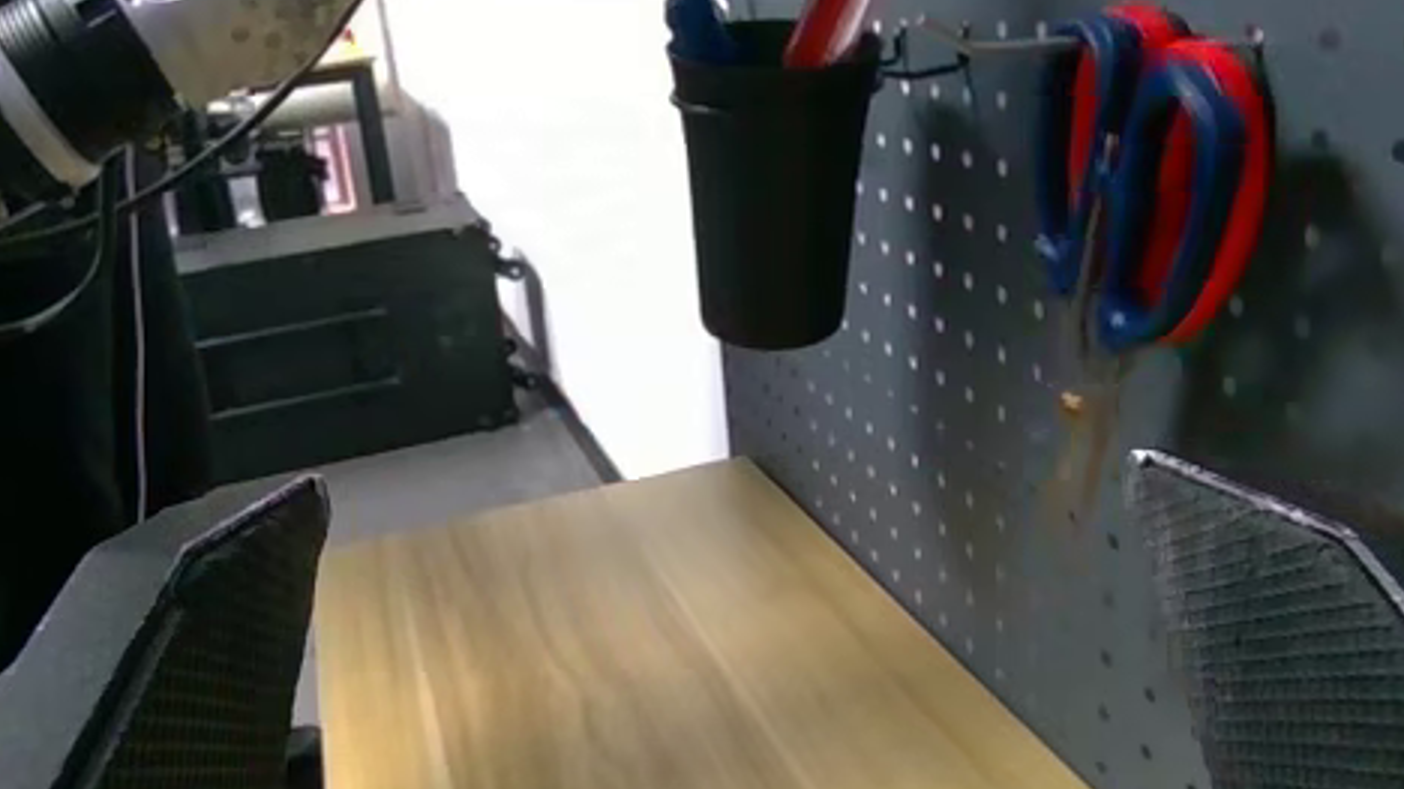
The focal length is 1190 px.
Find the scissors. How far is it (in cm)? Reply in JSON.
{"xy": [1156, 115], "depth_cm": 30.2}
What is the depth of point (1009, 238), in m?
0.422
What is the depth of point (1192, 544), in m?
0.093
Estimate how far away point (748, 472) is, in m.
0.770
